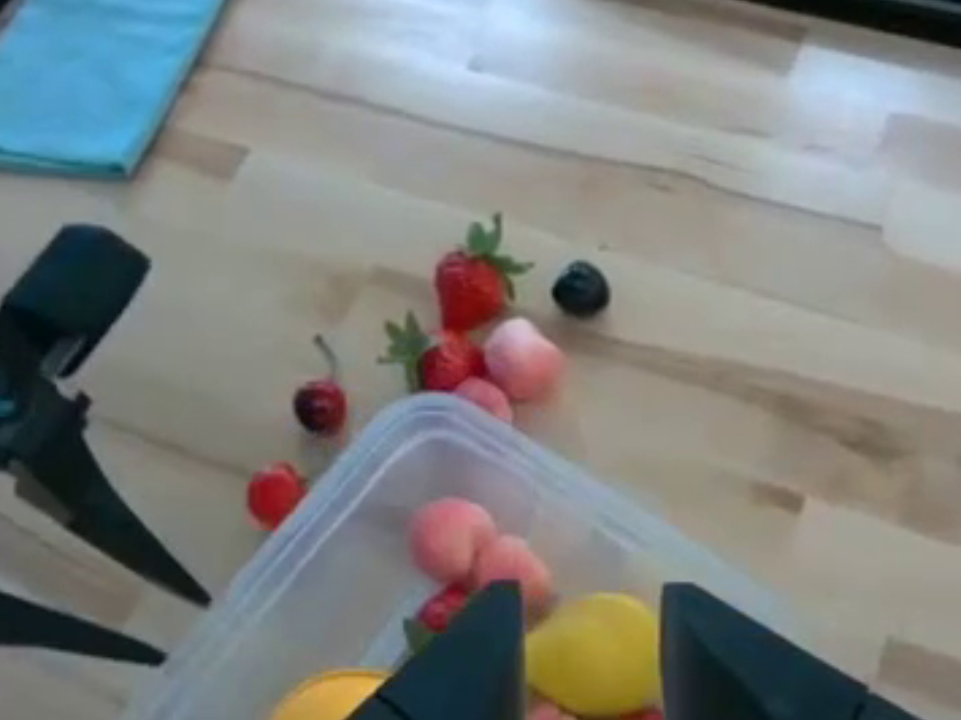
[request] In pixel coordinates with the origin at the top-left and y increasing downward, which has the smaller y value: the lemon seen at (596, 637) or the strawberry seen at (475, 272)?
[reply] the strawberry
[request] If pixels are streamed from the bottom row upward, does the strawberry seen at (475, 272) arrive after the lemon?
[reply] yes
